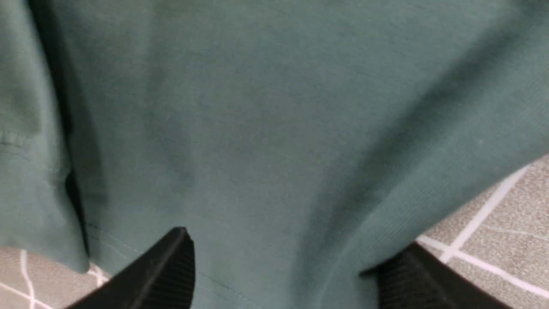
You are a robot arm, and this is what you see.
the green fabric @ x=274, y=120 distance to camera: 120 mm
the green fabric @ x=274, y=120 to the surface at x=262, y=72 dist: 15 mm
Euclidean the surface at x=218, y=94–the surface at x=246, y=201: 39 mm
